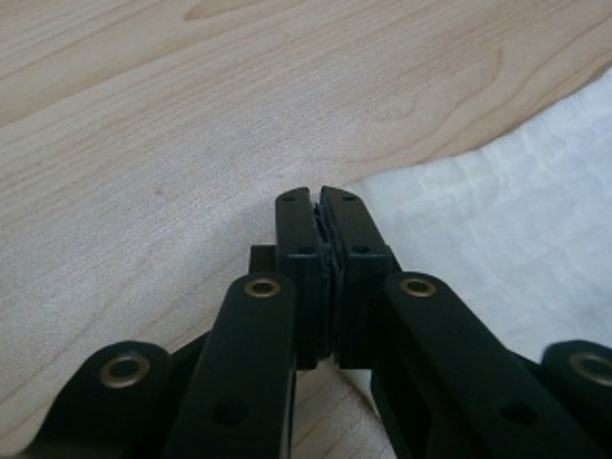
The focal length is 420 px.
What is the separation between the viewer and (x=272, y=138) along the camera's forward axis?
0.402ft

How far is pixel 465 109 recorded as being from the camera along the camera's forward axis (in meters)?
0.132

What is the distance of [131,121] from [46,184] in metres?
0.029

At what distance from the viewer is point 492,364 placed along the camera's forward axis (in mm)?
58

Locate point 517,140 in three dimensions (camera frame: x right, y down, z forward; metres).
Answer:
(0.065, -0.027, 0.130)

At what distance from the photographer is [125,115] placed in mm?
120

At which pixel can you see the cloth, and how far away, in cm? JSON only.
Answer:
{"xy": [549, 230], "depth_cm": 12.2}

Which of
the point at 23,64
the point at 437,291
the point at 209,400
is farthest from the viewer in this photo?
the point at 23,64

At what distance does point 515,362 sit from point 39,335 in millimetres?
104

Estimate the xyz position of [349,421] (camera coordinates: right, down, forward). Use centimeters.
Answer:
(1.0, 4.7, 10.1)

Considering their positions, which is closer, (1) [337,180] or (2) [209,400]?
(2) [209,400]

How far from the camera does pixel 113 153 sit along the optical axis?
116mm

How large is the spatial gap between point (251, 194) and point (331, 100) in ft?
0.130

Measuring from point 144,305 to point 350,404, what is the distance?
58mm

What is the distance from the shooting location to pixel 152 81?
0.408ft

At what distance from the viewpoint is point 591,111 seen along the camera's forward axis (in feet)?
0.448

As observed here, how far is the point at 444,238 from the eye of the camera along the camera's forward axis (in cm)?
11.8

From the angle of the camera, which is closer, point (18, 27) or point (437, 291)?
point (437, 291)
